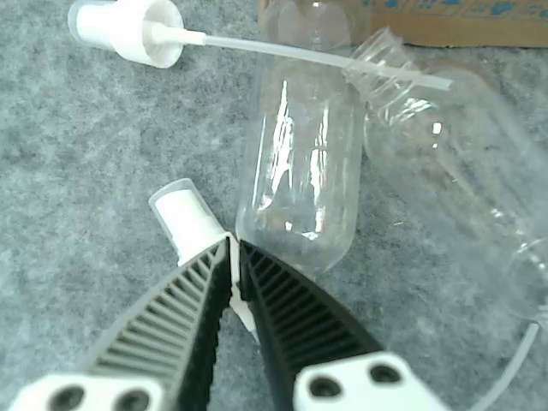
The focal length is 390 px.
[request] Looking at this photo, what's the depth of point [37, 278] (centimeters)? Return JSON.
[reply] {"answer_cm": 14.9}
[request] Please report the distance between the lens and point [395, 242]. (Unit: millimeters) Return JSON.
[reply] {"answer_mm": 150}
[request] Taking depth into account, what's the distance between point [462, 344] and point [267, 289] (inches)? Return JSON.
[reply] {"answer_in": 3.4}
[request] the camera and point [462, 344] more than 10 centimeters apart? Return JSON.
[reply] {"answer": true}
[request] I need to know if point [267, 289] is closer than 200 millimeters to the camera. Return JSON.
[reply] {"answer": true}
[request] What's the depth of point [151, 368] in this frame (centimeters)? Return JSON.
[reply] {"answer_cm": 8.2}
